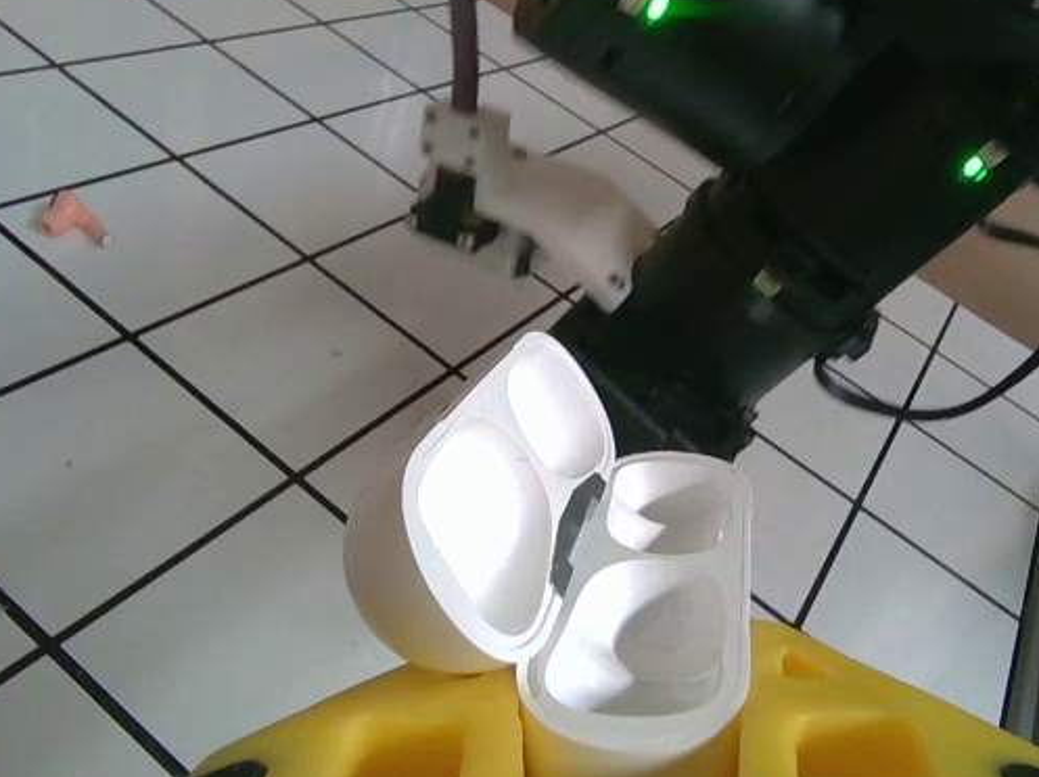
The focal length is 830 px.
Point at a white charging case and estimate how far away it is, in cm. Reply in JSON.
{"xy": [511, 546], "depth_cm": 8.4}
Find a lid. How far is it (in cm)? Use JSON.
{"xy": [465, 535], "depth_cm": 7.9}
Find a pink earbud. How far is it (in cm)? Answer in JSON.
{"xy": [70, 214], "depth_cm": 37.8}
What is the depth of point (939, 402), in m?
0.543
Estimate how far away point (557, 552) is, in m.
0.088
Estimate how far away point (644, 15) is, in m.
0.158
